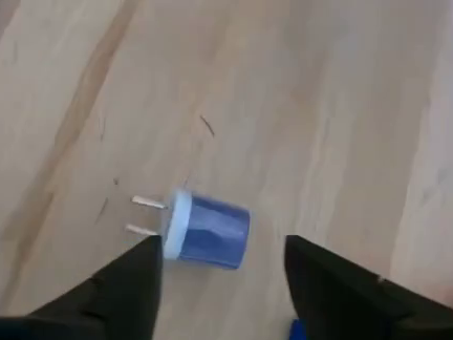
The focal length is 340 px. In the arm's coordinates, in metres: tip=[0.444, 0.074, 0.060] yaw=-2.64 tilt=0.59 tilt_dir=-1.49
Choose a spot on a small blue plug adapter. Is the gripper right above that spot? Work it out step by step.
Small blue plug adapter: at (209, 231)
Where the gripper would land: (193, 249)
Gap right in the image ≈ 0.007 m
Gap up in the image ≈ 0.008 m
Image right, in the arm's axes = (cos(yaw), sin(yaw)) = (cos(-2.64), sin(-2.64)) = (-0.877, -0.481)
Image up, in the arm's axes = (-sin(yaw), cos(yaw)) = (0.481, -0.877)
Move = gap right × image right + gap up × image up = 0.007 × (-0.877, -0.481) + 0.008 × (0.481, -0.877) = (-0.002, -0.010) m
Goal = tip + move = (0.444, 0.074) + (-0.002, -0.010) = (0.442, 0.064) m
Distance to move = √((-0.002)² + (-0.010)²) = 0.010 m
Lined up (within 0.02 m)? 0.010 < 0.02, so yes
